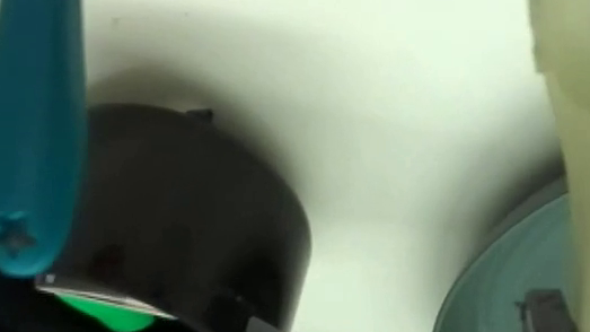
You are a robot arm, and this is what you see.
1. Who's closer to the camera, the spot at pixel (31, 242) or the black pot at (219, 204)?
spot at pixel (31, 242)
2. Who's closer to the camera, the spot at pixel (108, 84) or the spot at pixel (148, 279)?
spot at pixel (148, 279)
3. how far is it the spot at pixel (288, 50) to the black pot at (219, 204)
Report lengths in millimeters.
56
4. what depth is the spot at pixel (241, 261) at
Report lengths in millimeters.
271
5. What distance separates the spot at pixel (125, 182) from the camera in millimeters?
269
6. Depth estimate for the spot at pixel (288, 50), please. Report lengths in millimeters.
283
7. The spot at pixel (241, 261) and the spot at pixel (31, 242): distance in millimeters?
118
